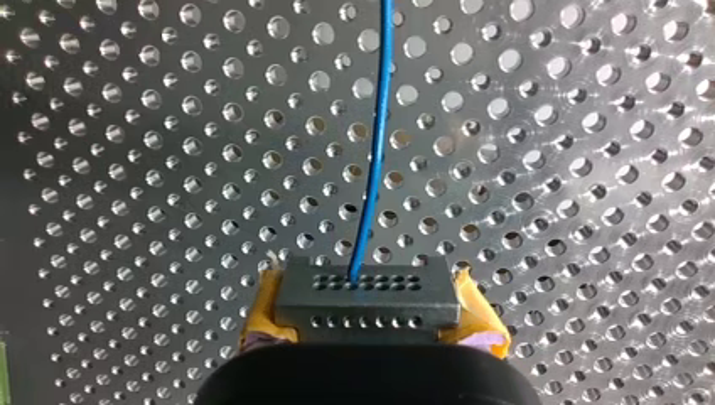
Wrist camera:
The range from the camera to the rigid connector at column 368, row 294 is 117 mm.
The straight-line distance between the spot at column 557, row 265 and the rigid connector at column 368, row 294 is 160 mm.
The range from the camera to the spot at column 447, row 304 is 114 mm.
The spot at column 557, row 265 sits 247 mm from the camera.
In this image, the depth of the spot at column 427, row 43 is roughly 216 mm.
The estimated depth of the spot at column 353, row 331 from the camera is 117 mm.
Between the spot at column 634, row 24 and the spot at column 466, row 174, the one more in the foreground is the spot at column 634, row 24.
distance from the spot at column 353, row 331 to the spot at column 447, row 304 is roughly 23 mm
